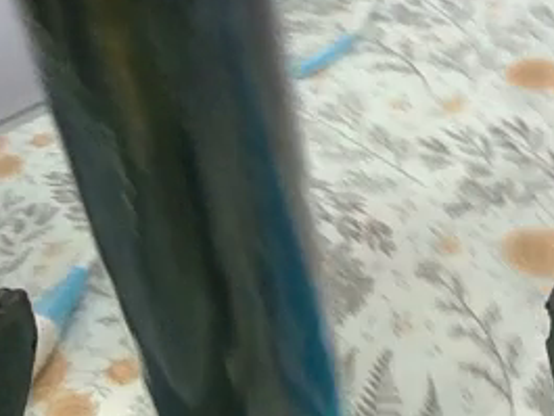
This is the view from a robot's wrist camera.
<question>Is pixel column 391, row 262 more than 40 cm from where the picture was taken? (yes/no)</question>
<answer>Yes.</answer>
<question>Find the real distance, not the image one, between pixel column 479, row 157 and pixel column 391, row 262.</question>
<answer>Close to 10.8 cm.</answer>
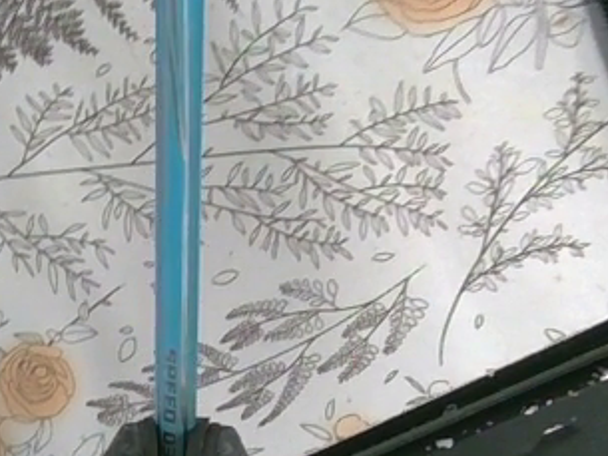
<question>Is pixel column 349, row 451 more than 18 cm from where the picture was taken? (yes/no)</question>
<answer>Yes.</answer>
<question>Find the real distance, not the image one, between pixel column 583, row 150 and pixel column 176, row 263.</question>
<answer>Close to 15.4 cm.</answer>
